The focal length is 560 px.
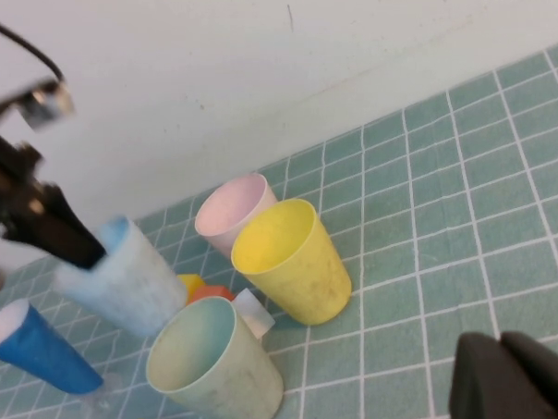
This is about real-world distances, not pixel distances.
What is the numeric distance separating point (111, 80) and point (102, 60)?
25 mm

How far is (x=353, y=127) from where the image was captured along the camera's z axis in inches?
26.98

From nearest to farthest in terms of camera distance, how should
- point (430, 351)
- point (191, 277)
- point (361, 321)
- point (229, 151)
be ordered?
point (430, 351) < point (361, 321) < point (191, 277) < point (229, 151)

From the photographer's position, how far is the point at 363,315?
0.465 m

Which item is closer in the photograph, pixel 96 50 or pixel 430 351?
pixel 430 351

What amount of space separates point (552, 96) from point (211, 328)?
0.384 metres

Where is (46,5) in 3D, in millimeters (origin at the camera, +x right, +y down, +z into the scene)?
(-255, -224, 615)

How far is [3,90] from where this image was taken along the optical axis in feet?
2.277

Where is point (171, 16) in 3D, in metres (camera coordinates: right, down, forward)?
(-0.117, -0.211, 0.613)

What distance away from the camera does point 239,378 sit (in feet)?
1.332

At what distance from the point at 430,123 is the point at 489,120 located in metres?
0.065

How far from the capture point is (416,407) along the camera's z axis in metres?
0.385

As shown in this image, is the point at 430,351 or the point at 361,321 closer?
the point at 430,351

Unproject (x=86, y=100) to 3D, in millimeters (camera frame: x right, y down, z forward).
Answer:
(-238, -135, 693)

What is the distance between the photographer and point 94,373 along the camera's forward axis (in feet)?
1.792

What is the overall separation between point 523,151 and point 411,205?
0.352 ft

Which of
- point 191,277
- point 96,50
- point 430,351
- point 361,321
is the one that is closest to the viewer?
point 430,351

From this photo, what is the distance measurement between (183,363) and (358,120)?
38.1 centimetres

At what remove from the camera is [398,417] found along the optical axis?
38.6 cm

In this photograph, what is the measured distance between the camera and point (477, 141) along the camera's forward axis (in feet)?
1.803

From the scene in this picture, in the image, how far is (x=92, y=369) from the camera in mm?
544

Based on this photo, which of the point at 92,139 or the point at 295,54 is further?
the point at 92,139

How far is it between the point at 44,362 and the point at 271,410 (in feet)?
0.694
